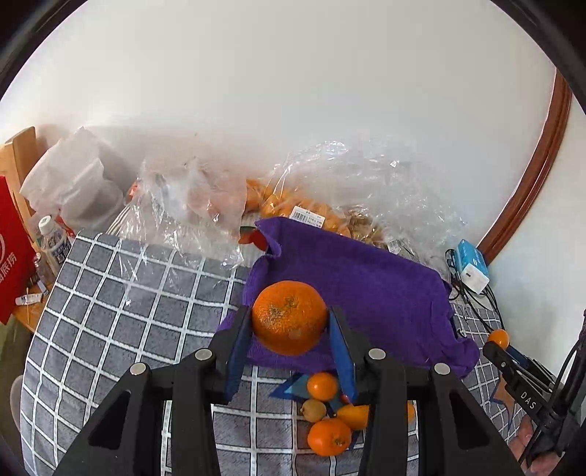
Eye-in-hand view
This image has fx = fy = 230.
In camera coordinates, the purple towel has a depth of 335 millimetres.
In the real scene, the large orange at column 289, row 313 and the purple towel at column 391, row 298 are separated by 289 millimetres, point to point.
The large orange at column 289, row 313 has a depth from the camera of 102 millimetres.
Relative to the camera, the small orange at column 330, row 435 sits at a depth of 152 millimetres.
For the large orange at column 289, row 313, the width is 36 millimetres.
